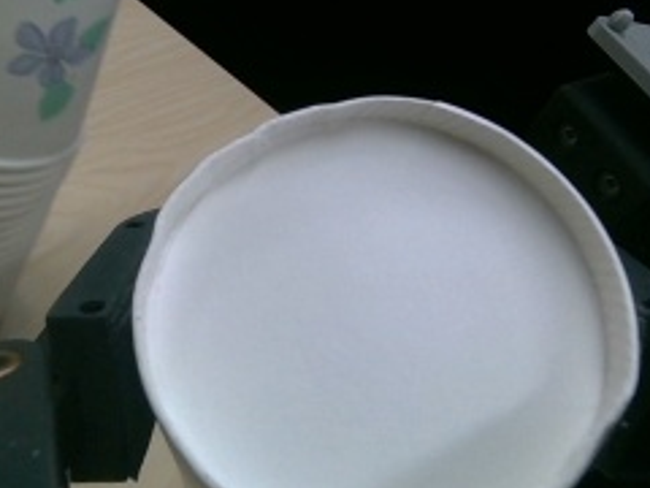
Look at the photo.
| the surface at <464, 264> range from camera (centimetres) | 8 |
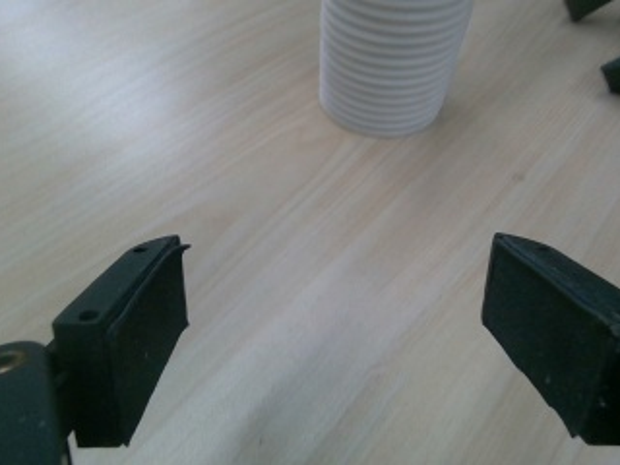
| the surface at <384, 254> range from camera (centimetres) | 19 |
